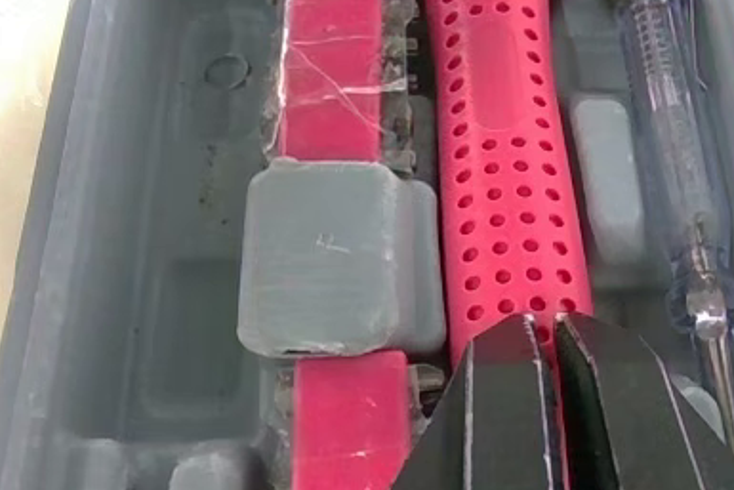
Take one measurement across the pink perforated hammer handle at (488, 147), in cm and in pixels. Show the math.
True size ≈ 2.0 cm
Edges: (439, 151), (562, 142)
Apparent size = √((562 - 439)² + (151 - 142)²) = 123 px
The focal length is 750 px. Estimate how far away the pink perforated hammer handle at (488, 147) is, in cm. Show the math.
Distance from the camera = focal length · true size / apparent size = 750 · 2.0 / 123 = 12.2 cm
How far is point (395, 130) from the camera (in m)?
0.12
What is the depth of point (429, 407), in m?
0.10
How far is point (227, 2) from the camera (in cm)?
13.6
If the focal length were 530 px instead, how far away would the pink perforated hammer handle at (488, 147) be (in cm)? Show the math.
Distance from the camera = focal length · true size / apparent size = 530 · 2.0 / 123 = 8.6 cm
